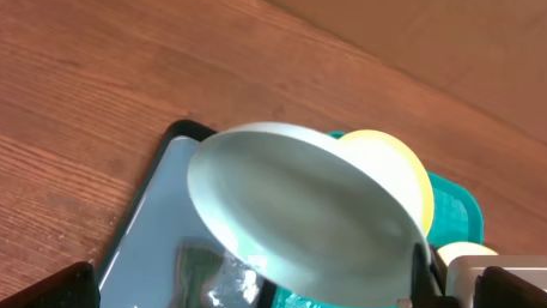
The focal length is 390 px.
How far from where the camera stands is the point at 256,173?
285 millimetres

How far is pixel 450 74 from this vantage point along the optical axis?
67.4 centimetres

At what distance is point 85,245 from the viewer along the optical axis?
430mm

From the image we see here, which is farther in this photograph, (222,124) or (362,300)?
(222,124)

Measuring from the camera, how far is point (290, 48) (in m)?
0.630

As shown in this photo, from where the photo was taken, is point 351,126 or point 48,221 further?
point 351,126

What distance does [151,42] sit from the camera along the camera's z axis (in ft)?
1.810

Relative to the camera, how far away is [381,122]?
2.075 ft

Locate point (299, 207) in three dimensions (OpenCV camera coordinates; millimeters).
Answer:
(21, 42, 302)

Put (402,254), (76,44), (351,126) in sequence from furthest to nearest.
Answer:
(351,126) → (76,44) → (402,254)

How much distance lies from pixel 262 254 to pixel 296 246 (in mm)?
30

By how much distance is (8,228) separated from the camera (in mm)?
414

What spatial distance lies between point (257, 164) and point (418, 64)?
0.508 meters

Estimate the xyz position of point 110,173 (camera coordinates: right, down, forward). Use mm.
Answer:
(-192, 23, 467)

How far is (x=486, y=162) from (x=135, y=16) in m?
0.626

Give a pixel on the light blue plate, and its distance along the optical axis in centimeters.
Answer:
(298, 211), 30.5 centimeters

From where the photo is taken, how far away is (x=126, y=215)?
17.72 inches

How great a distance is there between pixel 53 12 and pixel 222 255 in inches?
15.39
